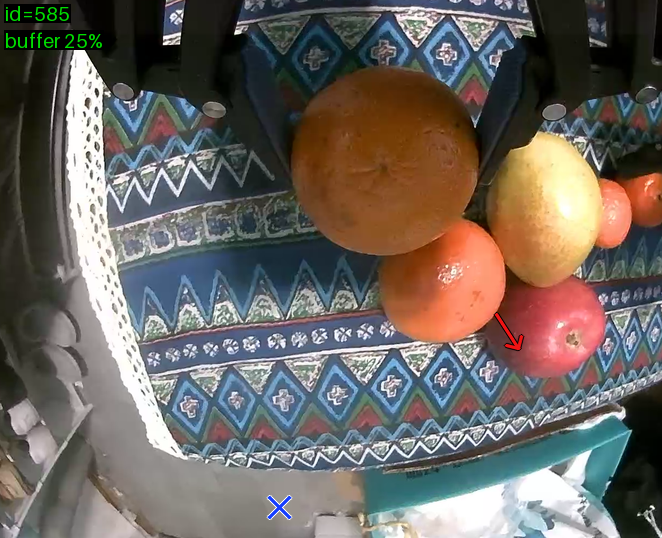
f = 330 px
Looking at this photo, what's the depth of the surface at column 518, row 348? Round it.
The depth is 16 cm.

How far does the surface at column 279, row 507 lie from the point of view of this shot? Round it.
84 cm.

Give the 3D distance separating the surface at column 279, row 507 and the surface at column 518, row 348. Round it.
~102 cm

